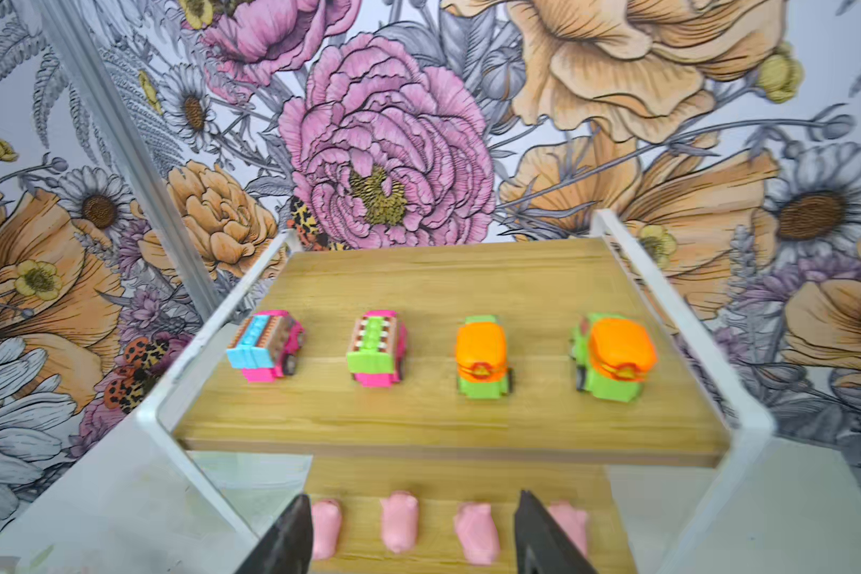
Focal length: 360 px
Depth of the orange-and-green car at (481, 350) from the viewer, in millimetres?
178 millimetres
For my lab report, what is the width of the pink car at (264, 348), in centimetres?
4.1 centimetres
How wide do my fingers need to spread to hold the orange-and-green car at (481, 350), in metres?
0.024 metres
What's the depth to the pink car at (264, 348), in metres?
0.204 metres
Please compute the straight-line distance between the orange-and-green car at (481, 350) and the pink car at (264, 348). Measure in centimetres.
12.1 centimetres
